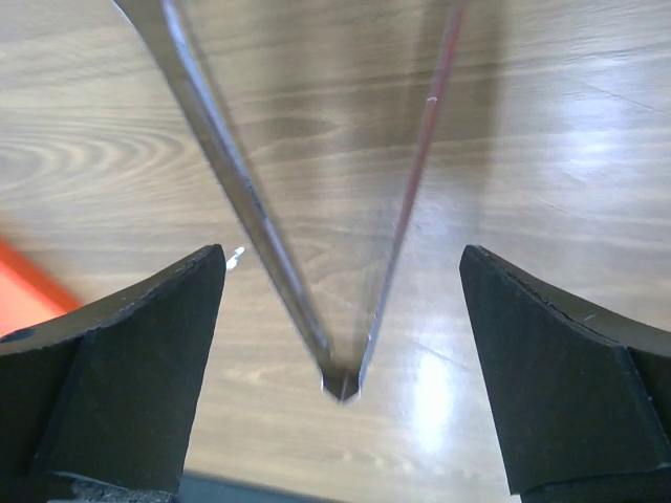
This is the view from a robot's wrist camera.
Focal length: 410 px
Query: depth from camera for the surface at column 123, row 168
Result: 0.246 m.
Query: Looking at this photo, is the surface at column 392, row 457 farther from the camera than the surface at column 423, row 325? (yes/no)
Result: Yes.
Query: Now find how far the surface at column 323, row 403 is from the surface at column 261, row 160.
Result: 0.166 m.
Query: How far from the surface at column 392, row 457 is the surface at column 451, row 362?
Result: 0.095 m.
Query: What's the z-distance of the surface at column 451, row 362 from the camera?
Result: 0.234 m.
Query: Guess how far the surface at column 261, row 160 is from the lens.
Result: 0.217 m.
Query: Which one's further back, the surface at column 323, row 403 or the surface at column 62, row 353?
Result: The surface at column 323, row 403.
